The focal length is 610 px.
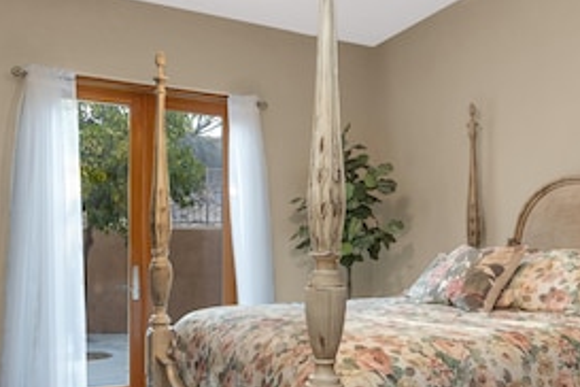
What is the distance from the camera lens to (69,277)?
3.84 metres

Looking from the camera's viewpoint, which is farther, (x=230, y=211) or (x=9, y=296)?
(x=230, y=211)

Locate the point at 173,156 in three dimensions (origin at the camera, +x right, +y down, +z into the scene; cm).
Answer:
(-83, -25, 446)

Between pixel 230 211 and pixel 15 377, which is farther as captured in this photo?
pixel 230 211

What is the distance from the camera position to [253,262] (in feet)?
14.4

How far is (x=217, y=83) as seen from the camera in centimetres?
449

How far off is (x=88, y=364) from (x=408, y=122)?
2.91 meters

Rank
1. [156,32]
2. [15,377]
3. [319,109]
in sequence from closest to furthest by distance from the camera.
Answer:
[319,109]
[15,377]
[156,32]

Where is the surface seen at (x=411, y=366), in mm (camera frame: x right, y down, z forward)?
(349, 499, 1702)

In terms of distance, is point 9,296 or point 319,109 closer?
point 319,109

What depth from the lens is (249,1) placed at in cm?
422

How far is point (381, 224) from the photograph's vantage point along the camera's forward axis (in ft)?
16.0

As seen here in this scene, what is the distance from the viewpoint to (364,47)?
17.1ft

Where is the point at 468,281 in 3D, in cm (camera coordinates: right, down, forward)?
(86, 43, 288)

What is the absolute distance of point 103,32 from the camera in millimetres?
4159

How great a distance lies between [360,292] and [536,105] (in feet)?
7.10

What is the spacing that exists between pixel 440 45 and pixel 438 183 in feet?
3.22

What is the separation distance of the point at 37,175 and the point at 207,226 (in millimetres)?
1221

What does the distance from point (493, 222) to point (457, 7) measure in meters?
1.52

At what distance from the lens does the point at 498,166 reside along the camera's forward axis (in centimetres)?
384

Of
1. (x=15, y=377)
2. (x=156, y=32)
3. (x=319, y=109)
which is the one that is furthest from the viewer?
(x=156, y=32)

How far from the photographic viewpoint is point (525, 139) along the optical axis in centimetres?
367

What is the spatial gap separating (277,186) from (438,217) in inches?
48.3
